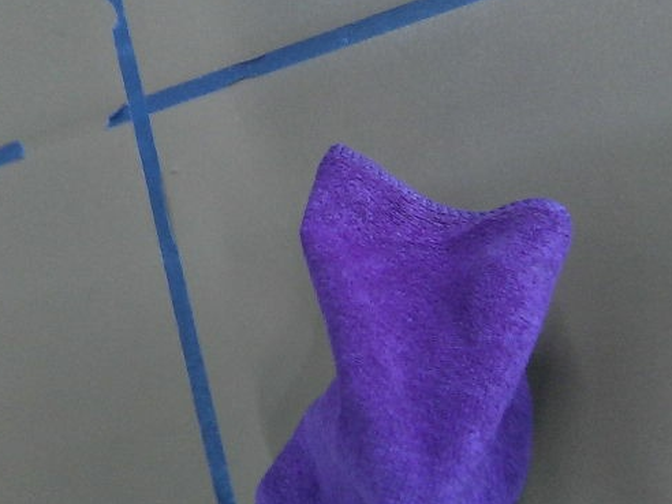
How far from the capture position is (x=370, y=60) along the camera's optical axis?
0.296 m

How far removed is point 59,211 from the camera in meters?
0.338

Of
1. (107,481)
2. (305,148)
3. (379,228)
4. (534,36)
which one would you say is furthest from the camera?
(107,481)

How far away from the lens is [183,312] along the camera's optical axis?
0.321 metres

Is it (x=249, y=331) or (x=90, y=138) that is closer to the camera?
(x=249, y=331)

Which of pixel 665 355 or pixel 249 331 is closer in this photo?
pixel 665 355

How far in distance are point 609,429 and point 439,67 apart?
0.177m

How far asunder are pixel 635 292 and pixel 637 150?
6.1 cm

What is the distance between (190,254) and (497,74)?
17.2cm

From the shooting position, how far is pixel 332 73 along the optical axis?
30.1 cm

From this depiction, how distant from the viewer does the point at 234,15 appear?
1.028ft

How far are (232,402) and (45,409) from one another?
10.6 cm

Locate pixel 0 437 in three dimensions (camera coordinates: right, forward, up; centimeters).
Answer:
(-18.0, 34.8, -9.9)

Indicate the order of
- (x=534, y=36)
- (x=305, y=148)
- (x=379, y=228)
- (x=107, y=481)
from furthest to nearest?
1. (x=107, y=481)
2. (x=305, y=148)
3. (x=534, y=36)
4. (x=379, y=228)

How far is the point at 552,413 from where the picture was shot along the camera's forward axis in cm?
27.8

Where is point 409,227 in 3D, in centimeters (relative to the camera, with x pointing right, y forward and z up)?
(3.0, 25.7, 1.0)

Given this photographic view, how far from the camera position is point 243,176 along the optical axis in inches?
12.31

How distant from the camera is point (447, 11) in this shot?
0.942ft

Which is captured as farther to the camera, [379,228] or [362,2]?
[362,2]

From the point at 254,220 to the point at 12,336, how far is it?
0.493ft

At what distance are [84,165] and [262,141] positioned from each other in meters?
0.100

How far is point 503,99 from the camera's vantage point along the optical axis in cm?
28.1

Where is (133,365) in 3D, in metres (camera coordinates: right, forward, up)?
(-0.103, 0.328, -0.058)
